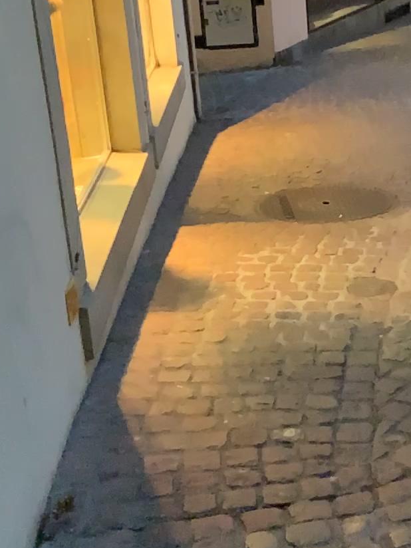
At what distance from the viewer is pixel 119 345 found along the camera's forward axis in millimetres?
3650

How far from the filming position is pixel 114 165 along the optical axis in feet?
15.7

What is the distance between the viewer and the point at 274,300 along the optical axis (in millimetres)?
3953

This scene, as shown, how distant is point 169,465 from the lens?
2.85 meters

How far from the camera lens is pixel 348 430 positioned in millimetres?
2943

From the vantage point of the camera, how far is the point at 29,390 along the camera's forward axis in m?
2.62

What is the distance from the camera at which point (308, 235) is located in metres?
4.66

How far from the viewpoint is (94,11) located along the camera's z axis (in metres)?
4.56
